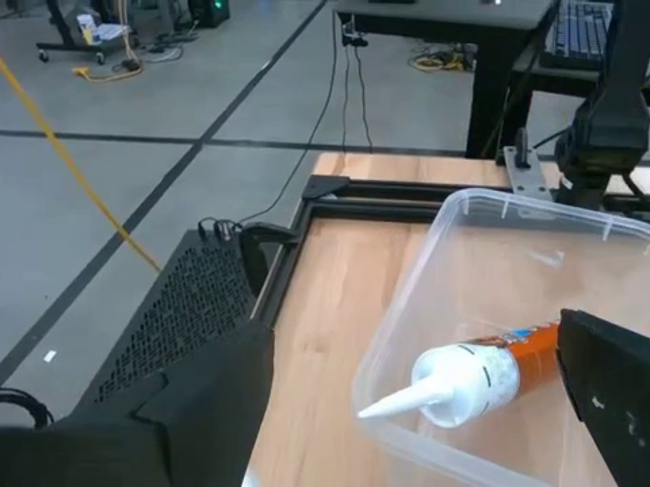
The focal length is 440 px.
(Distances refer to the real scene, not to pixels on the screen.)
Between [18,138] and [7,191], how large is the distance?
0.636 m

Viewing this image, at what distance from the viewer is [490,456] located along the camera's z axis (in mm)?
354

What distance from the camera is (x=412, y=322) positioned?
32.4cm

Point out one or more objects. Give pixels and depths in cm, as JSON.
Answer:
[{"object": "white nozzle", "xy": [412, 397], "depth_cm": 24.7}]

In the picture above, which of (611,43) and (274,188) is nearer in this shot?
(611,43)

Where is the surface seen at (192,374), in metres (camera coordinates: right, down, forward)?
(-0.022, 0.022, 0.076)

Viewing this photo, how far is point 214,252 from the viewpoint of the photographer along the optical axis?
973 mm

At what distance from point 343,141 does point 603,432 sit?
2539 millimetres

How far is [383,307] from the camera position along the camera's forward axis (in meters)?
0.487

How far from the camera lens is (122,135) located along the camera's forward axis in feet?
9.071

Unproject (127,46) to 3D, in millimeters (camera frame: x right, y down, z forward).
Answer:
(-1557, -1570, 3672)

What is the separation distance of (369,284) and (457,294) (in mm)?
108

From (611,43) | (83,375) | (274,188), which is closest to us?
(611,43)

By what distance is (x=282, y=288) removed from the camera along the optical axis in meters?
0.508

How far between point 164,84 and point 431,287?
3.465m

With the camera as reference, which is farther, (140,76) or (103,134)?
(140,76)

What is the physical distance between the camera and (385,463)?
1.186 feet

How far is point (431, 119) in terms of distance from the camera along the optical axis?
104.73 inches
